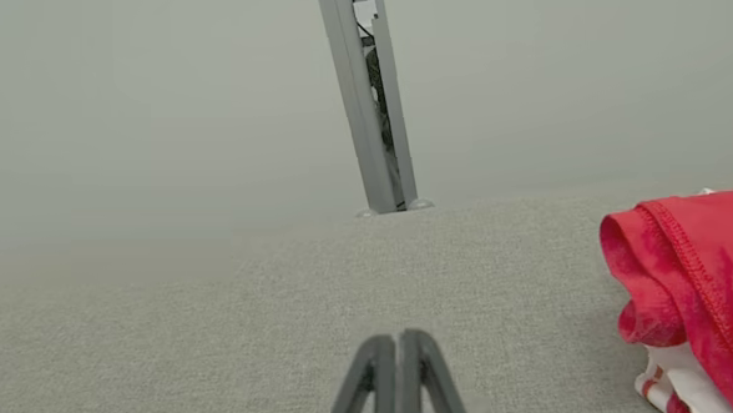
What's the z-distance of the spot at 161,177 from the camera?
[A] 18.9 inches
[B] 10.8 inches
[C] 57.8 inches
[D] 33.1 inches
[D]
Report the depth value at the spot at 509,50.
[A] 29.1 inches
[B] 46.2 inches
[A]
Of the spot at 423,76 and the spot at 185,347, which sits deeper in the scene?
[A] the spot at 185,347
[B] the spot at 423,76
[B]
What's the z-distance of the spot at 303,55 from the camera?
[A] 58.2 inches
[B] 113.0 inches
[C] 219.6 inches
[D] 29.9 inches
[D]
